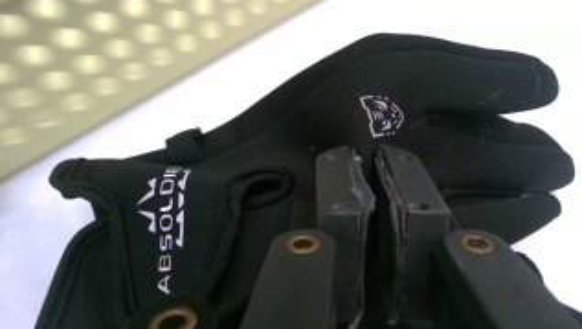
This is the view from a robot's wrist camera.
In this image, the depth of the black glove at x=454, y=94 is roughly 14.1 centimetres.
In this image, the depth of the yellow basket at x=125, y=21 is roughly 18.4 centimetres.
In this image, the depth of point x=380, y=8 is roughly 24.2 centimetres.
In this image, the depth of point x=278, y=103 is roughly 15.9 centimetres.
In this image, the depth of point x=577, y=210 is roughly 16.4 centimetres.
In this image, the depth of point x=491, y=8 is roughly 23.3 centimetres.
